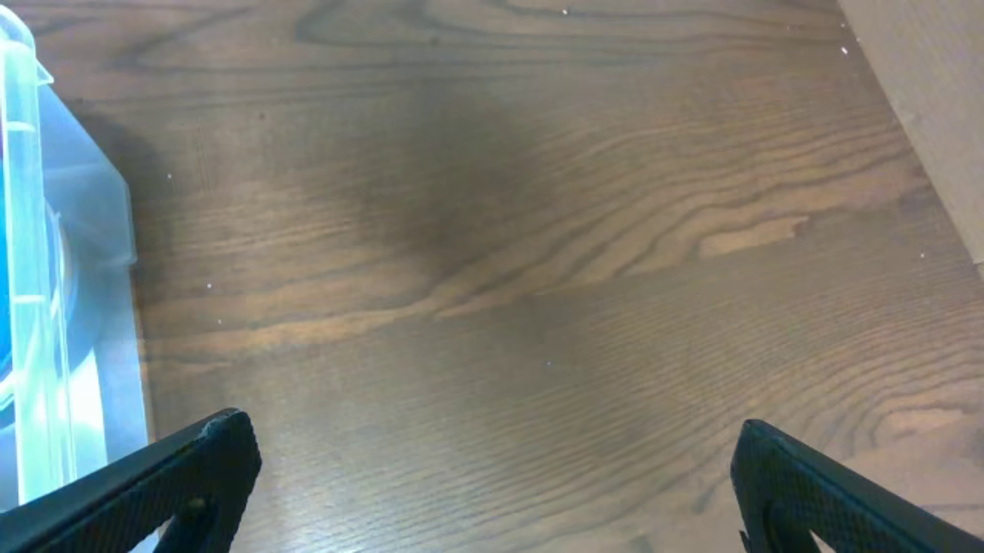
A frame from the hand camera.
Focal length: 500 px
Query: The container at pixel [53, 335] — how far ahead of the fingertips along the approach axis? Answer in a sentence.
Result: Moving straight along its axis, the tool tip reaches the level of the container after 10cm.
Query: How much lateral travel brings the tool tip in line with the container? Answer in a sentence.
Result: Compared with the fingertips, the container sits off to the side by 18cm left.
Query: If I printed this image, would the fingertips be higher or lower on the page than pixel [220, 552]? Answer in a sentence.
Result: In the image, the fingertips appear higher than pixel [220, 552].
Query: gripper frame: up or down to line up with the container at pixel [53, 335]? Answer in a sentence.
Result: To aim directly at the container at pixel [53, 335], the end effector must shift, in its own frame, down.
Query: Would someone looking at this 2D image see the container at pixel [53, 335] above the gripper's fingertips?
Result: Yes.
